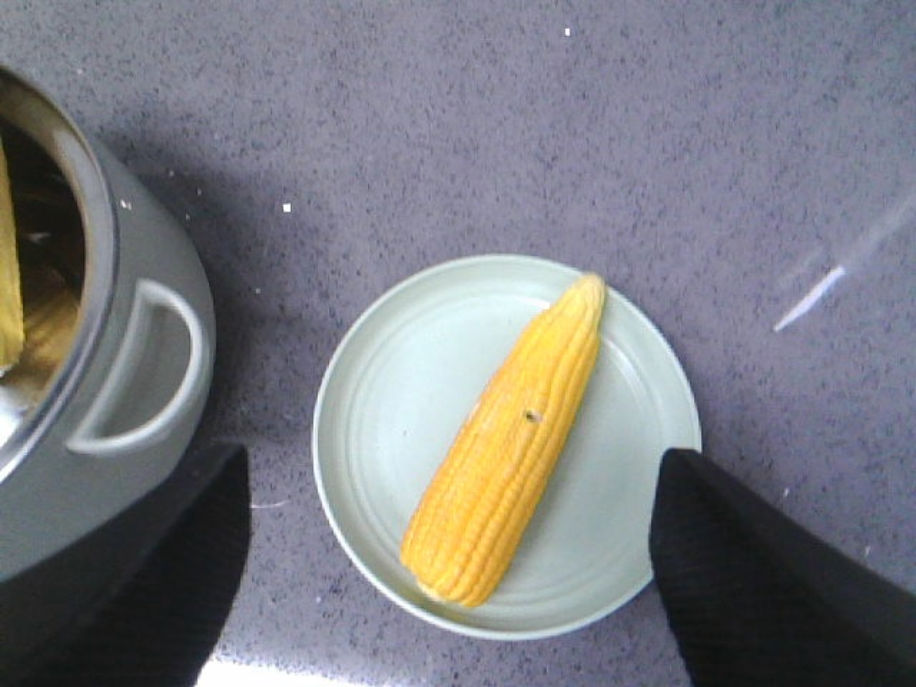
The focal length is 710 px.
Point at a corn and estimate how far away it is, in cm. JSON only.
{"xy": [481, 497], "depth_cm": 32.7}
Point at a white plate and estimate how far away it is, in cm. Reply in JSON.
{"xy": [405, 378], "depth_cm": 38.9}
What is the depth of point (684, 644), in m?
0.11
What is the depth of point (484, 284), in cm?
39.8
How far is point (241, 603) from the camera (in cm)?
36.0
